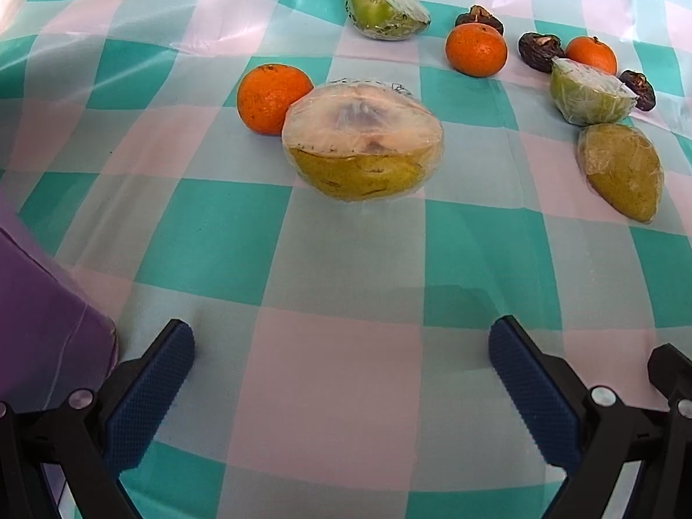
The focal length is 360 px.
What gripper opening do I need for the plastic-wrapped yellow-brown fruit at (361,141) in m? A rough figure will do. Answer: 0.06 metres.
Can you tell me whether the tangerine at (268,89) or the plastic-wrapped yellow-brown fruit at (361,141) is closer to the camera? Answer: The plastic-wrapped yellow-brown fruit.
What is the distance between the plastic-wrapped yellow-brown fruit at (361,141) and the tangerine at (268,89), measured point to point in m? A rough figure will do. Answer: 0.06 metres.
